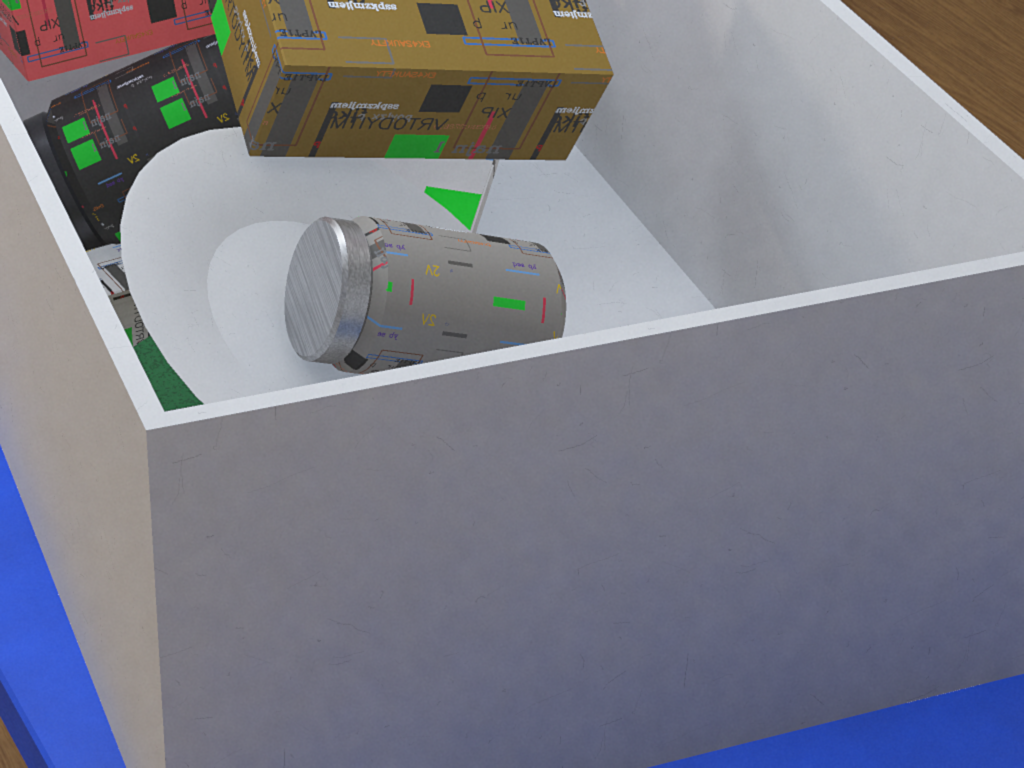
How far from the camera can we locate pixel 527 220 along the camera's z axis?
1.44 m

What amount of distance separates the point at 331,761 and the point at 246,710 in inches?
1.96

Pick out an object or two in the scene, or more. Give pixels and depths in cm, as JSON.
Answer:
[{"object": "box", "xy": [412, 77], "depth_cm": 117.5}]

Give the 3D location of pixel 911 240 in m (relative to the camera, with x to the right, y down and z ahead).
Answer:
(0.183, -0.066, 1.147)

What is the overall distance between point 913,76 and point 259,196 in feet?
1.02

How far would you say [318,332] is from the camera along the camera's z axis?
43.63 inches

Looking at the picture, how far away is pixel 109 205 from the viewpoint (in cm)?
130.4

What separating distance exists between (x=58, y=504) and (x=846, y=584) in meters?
0.34

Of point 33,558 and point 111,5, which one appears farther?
point 111,5

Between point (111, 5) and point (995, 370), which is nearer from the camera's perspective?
point (995, 370)

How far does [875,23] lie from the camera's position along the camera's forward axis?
127.00 inches

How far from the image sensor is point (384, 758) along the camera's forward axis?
1002mm

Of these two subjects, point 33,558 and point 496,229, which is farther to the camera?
point 496,229

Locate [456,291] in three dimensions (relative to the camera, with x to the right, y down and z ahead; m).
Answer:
(-0.025, -0.041, 1.114)

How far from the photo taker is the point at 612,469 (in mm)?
965

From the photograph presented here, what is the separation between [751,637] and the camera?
1044 millimetres

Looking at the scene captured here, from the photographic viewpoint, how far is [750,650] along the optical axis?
3.439 feet

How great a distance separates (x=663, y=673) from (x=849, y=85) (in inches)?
12.21
